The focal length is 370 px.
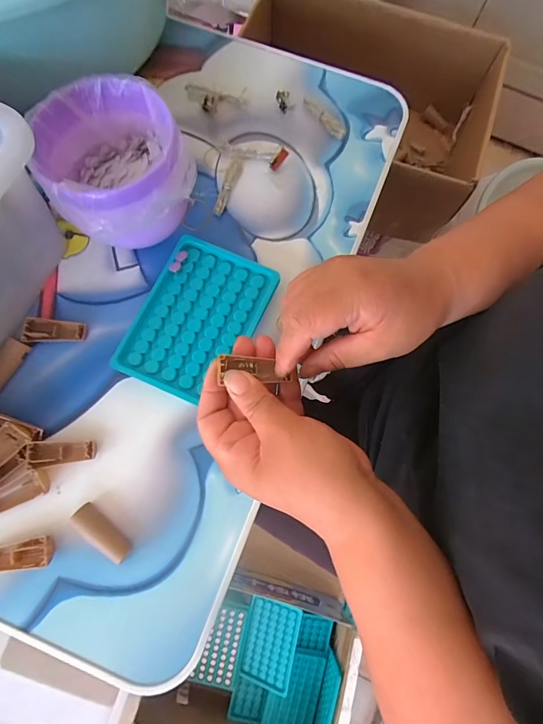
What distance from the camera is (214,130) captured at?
1.228 ft

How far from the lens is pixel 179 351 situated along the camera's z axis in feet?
0.998

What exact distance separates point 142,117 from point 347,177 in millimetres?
193

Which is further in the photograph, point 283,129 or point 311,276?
point 283,129

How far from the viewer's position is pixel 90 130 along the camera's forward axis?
30.0 centimetres

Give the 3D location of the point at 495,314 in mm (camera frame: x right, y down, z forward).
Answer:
(150, -32, 246)

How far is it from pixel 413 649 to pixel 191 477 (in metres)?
0.181

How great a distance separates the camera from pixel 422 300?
0.225 meters

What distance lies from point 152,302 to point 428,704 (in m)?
0.317

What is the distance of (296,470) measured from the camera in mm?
200

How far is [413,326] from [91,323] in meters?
0.263

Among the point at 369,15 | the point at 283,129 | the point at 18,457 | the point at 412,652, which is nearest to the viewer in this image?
the point at 412,652

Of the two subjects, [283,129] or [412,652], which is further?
[283,129]

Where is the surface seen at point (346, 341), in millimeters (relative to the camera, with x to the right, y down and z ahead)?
(49, -14, 242)

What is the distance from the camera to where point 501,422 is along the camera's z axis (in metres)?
0.202

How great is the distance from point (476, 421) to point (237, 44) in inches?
17.74

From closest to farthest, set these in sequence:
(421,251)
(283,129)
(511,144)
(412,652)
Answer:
(412,652) → (421,251) → (283,129) → (511,144)

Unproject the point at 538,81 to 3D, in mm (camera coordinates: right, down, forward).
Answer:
(630, -661, 867)

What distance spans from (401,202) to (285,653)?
0.775 m

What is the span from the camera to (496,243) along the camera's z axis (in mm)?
253

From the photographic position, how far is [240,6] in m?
0.780

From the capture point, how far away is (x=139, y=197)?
0.876 feet

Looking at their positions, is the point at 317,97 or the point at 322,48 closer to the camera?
the point at 317,97
